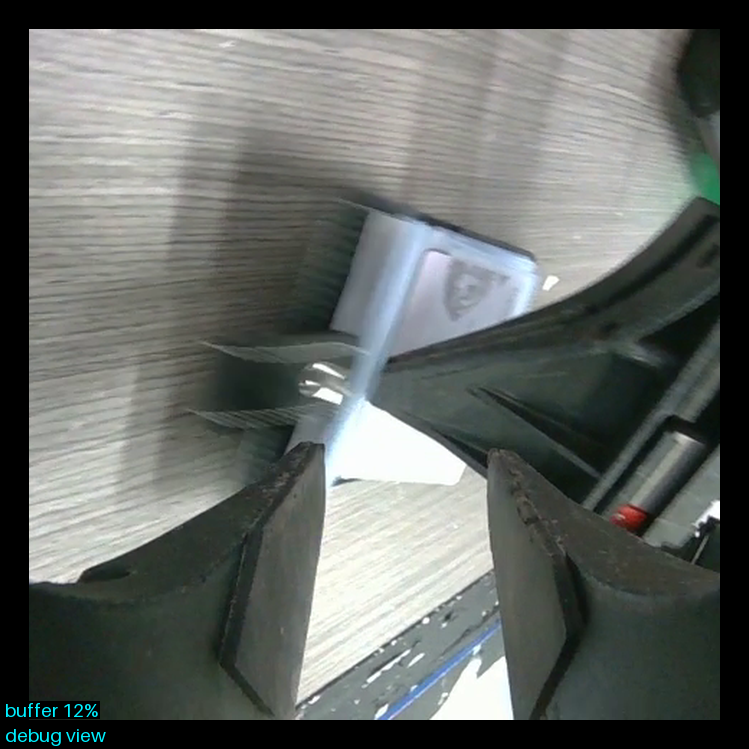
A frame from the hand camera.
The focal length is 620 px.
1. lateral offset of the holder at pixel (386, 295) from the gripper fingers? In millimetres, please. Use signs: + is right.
-6
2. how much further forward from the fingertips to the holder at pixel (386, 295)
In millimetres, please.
68
